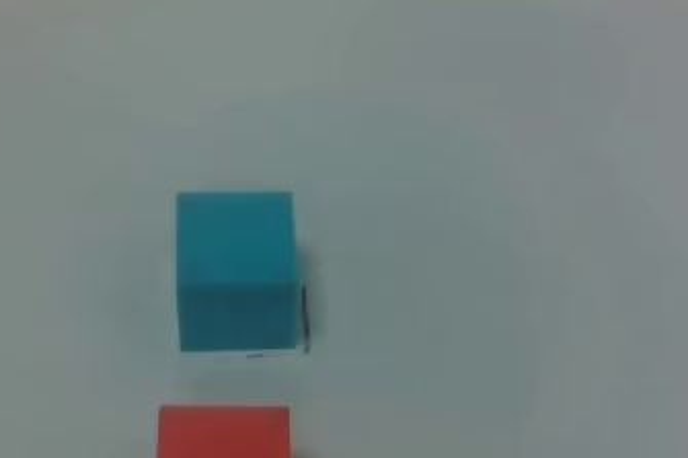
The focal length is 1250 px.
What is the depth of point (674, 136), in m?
0.52
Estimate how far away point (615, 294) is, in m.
0.46
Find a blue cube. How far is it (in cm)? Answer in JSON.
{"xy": [237, 255], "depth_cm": 41.8}
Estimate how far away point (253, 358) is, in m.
0.44
